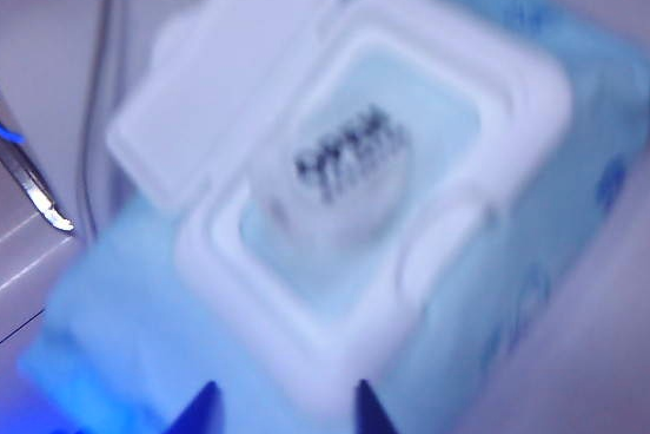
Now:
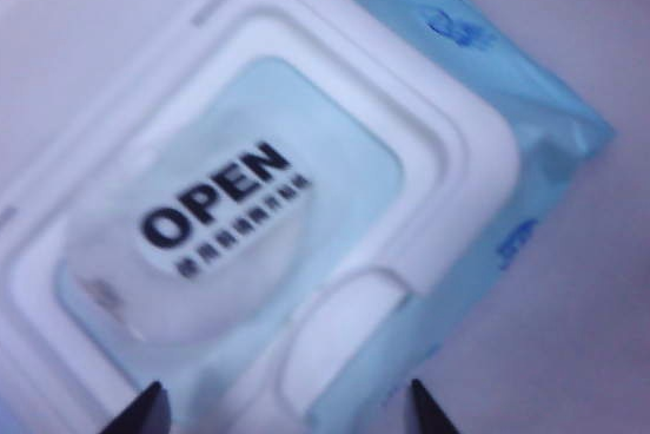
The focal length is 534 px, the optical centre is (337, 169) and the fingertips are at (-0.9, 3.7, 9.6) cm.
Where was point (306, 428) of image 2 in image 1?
[421, 315]
